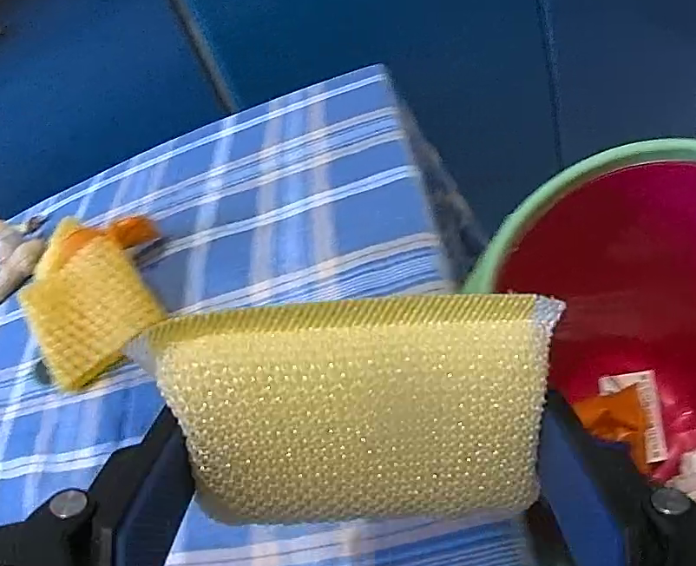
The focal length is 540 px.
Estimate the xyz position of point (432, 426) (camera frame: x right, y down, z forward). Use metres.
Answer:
(0.016, 0.028, 0.100)

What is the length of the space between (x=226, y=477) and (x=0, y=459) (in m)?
0.28

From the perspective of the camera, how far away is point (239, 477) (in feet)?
0.33

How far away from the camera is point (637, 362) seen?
1.410 ft

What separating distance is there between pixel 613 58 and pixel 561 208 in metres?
0.63

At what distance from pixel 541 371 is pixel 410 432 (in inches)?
1.16

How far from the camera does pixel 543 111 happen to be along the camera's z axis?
2.570 feet

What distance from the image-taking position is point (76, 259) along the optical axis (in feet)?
1.04

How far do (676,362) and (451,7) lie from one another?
1.709 feet

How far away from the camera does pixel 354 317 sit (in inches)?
4.21

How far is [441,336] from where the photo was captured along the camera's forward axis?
0.10 metres

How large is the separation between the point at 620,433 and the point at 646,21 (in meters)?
0.71

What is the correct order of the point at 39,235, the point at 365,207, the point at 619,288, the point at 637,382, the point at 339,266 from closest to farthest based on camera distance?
the point at 339,266 < the point at 365,207 < the point at 619,288 < the point at 637,382 < the point at 39,235

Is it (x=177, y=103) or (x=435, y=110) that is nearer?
(x=177, y=103)

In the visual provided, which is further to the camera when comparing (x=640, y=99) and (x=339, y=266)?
(x=640, y=99)

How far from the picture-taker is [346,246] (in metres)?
0.31

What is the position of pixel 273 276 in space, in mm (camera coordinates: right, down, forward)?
(-43, -4, 310)

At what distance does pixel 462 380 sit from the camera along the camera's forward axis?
10.0cm

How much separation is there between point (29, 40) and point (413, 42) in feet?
1.64

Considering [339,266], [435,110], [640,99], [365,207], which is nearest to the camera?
[339,266]

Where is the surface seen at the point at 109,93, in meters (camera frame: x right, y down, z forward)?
(-0.302, -0.233, 0.591)

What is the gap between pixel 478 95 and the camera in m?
0.74

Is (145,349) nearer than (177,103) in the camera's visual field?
Yes
